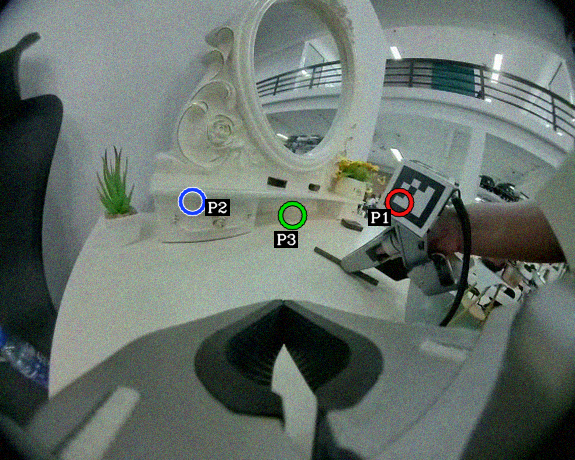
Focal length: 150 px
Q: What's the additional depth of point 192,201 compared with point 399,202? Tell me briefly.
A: My estimate is 45 mm.
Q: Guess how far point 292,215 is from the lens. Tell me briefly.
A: Maybe 492 mm.
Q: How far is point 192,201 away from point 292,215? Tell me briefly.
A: The distance is about 335 mm.
